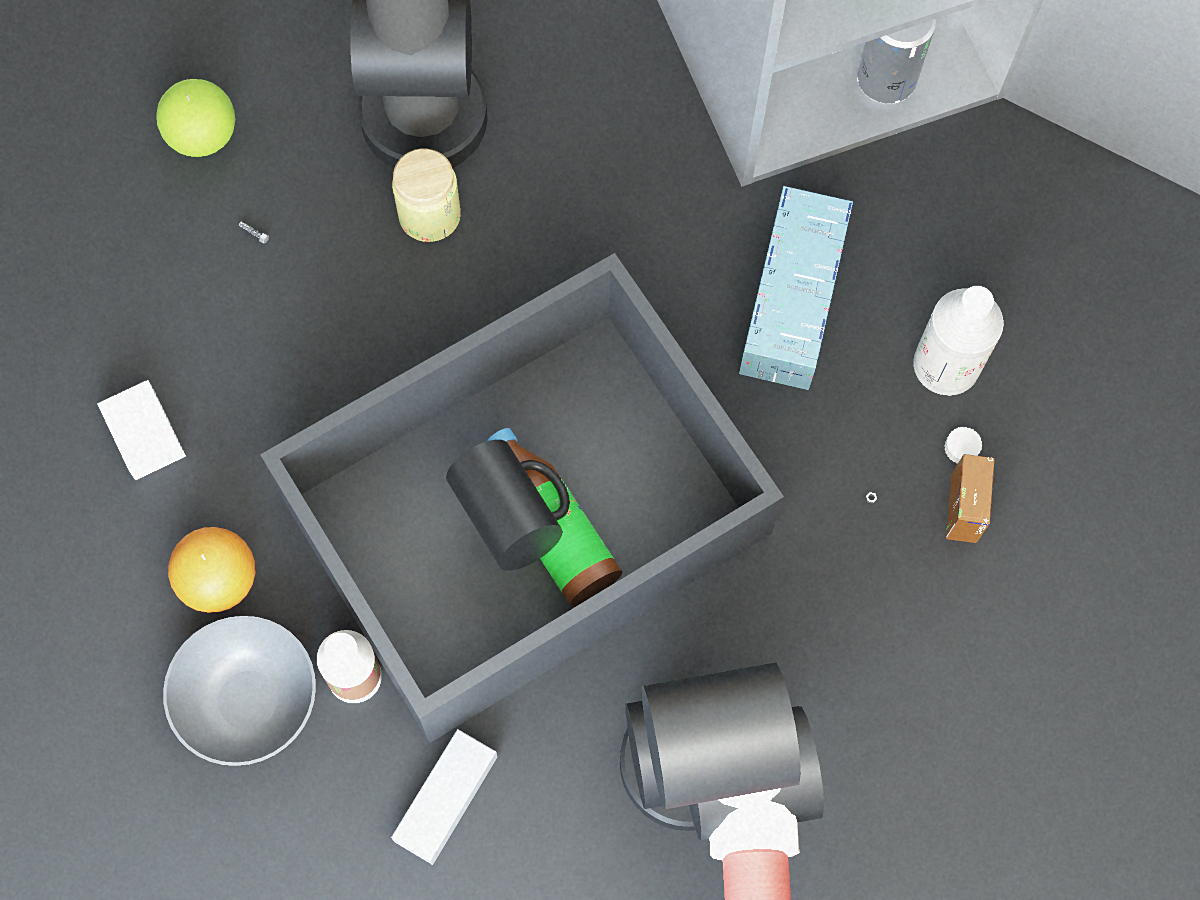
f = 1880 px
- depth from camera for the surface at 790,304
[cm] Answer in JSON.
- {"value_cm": 191}
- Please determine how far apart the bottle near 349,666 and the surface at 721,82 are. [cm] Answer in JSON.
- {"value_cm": 72}
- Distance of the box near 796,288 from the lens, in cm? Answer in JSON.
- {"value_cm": 192}
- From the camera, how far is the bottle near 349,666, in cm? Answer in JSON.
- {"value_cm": 174}
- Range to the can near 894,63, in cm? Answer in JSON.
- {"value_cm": 197}
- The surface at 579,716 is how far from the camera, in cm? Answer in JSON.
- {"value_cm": 183}
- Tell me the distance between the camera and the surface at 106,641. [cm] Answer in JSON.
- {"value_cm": 185}
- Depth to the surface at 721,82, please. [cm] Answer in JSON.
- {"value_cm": 196}
